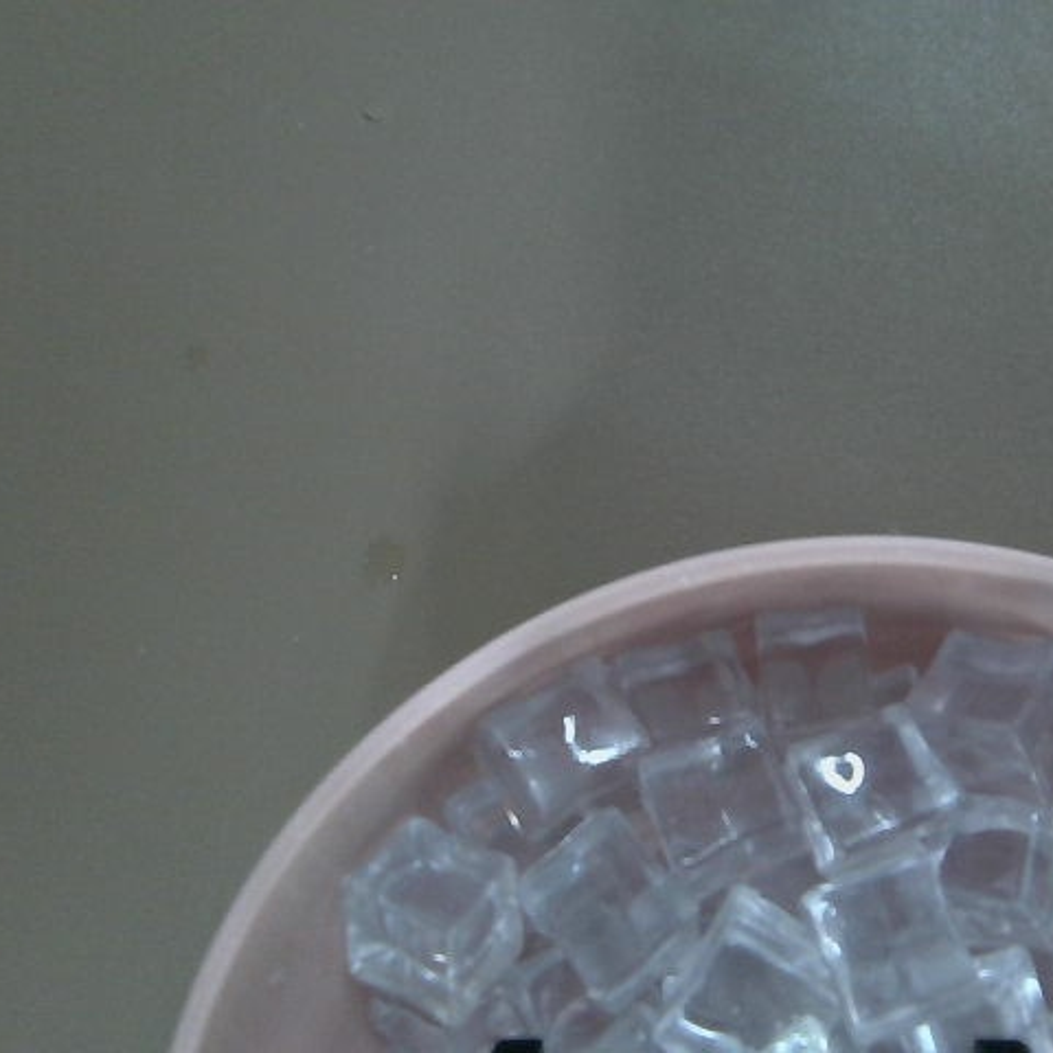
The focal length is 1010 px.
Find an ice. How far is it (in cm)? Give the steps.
Pixel: (431, 904)
Edges: (347, 881), (514, 958)
Apparent size = √((514 − 347)² + (958 − 881)²) = 184 px
Actual size ≈ 3.2 cm
Distance from the camera = focal length × actual size ÷ apparent size = 1010 × 3.2 ÷ 184 = 17.6 cm
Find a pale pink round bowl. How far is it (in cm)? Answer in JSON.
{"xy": [275, 992], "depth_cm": 16.1}
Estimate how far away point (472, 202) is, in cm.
23.9
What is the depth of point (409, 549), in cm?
24.0
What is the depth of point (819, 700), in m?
0.182
